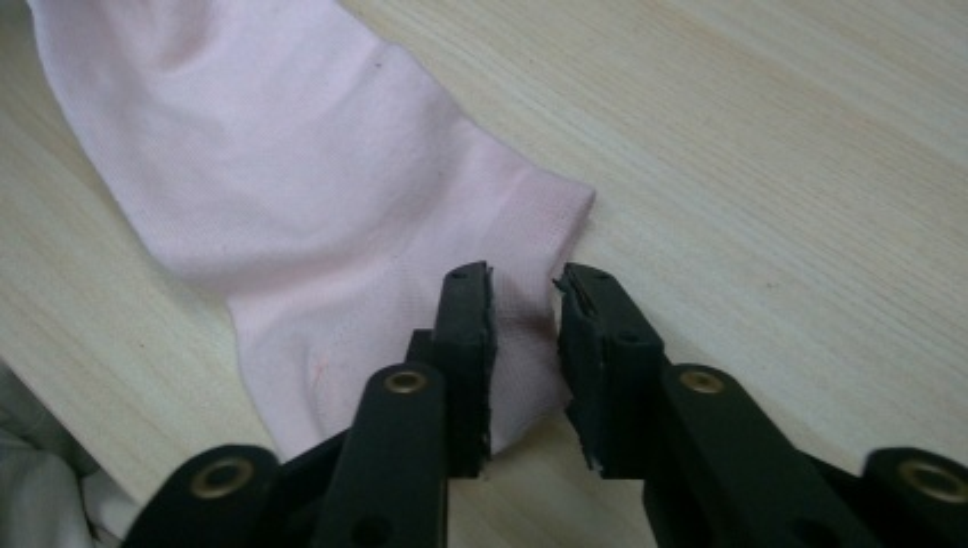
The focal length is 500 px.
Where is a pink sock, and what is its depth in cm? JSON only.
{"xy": [311, 183], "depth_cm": 10.7}
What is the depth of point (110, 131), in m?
0.128
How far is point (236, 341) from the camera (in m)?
0.120
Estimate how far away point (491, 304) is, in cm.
9.2
